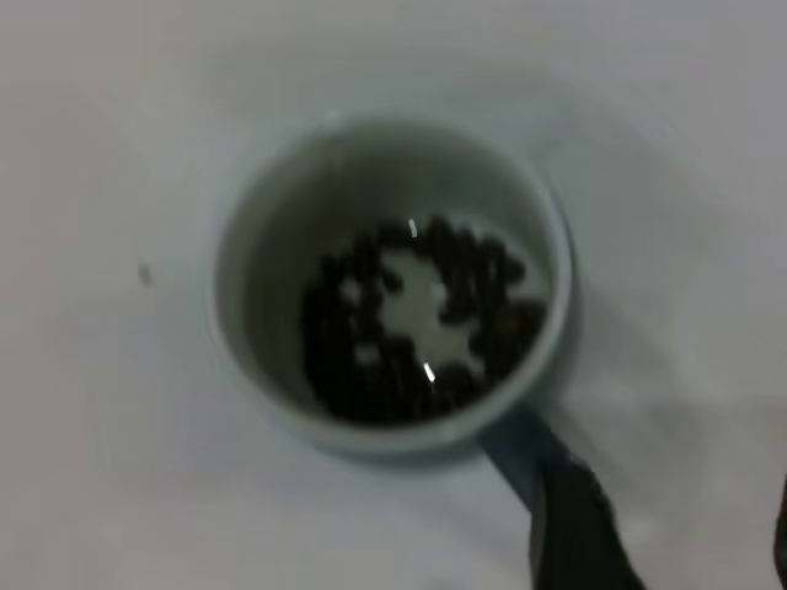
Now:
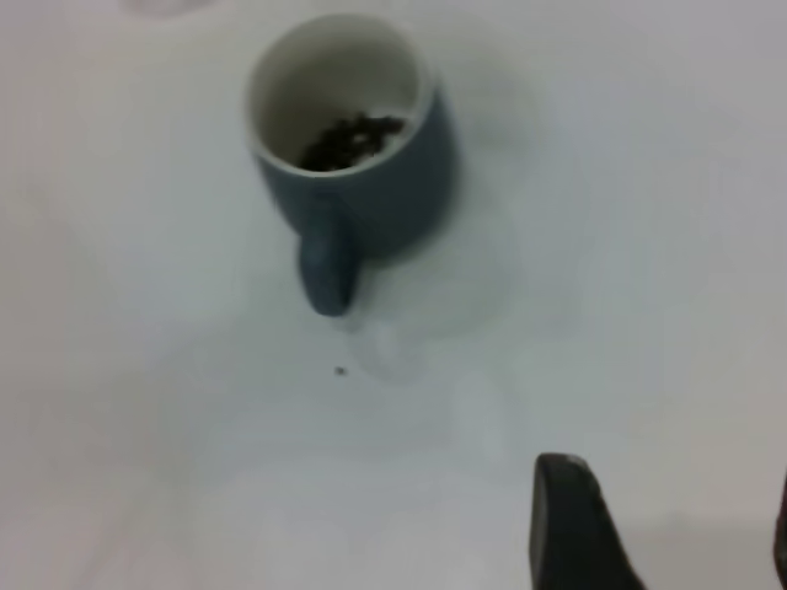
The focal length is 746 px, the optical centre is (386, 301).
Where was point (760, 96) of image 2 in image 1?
out of view
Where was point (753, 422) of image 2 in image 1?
[696, 261]
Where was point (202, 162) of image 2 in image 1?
out of view
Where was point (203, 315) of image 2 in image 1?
out of view
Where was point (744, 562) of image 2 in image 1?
[699, 450]
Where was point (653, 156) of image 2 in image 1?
out of view
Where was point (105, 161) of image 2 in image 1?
out of view
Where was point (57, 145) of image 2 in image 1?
out of view
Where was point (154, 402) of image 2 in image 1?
out of view
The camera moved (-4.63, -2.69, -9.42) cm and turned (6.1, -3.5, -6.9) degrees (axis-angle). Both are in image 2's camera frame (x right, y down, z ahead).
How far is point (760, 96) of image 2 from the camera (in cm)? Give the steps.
In image 1: out of view, so can't triangulate
Depth ~ 35.9 cm
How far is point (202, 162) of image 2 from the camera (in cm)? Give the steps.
In image 1: out of view, so can't triangulate
Depth ~ 41.2 cm
